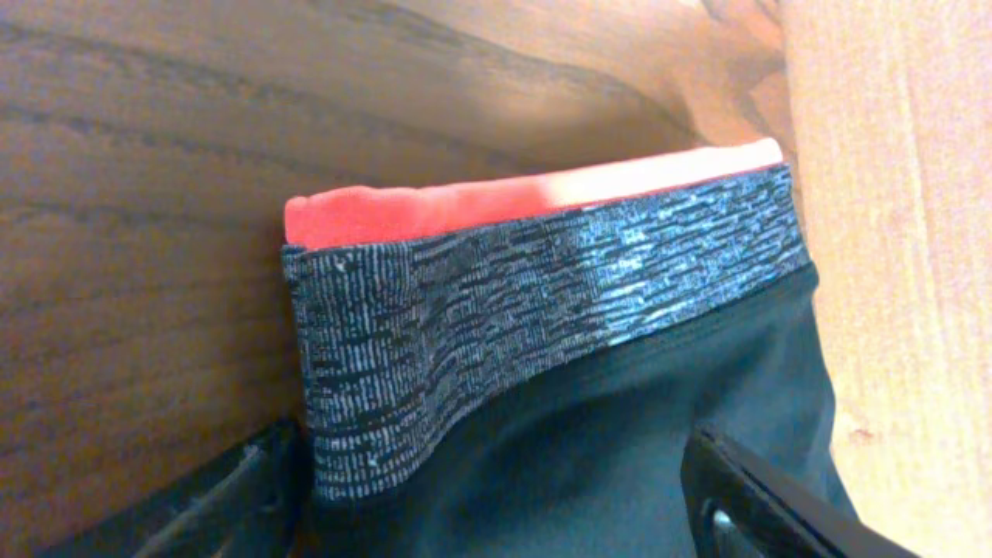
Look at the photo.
Query: To line the tool tip up with the black fabric at (546, 481), do you move up or down in the image?
Result: down
Query: Lining up with the grey waistband — what's the left/right and up/down move for the gripper?
Result: left by 0.9 centimeters, up by 2.7 centimeters
Query: Measured only along the gripper's pointing direction, how far away from the fingertips is the black fabric at (546, 481)?
Result: 0.9 centimeters
Query: Is the black fabric at (546, 481) found on the right side of the jaws from the camera's view? Write 1 for yes and 0 for no.
Result: 1
